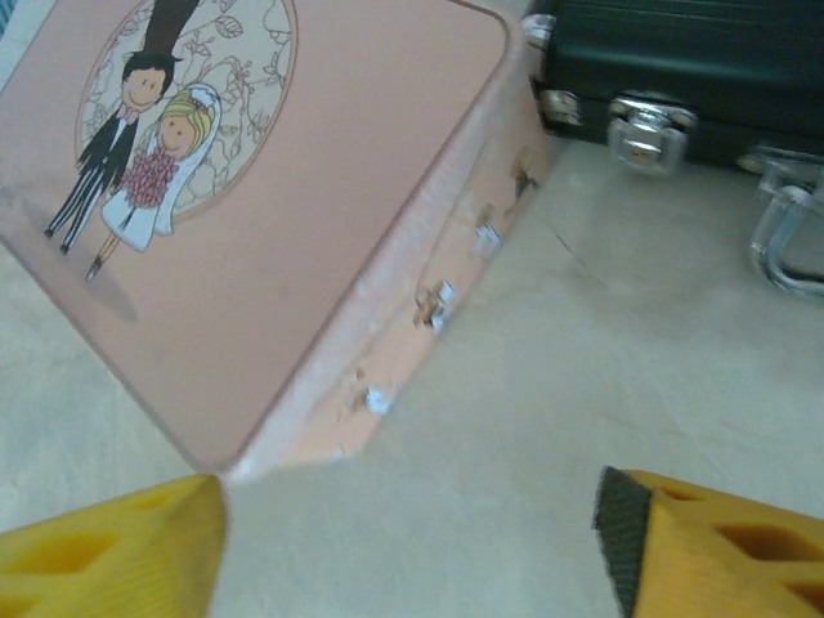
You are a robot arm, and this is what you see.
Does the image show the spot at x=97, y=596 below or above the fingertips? Below.
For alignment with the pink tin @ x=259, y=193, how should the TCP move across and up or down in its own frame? Left by 5.5 cm; up by 3.0 cm.
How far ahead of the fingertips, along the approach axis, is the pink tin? 11.3 cm.
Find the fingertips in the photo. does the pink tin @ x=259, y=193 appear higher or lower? Higher.
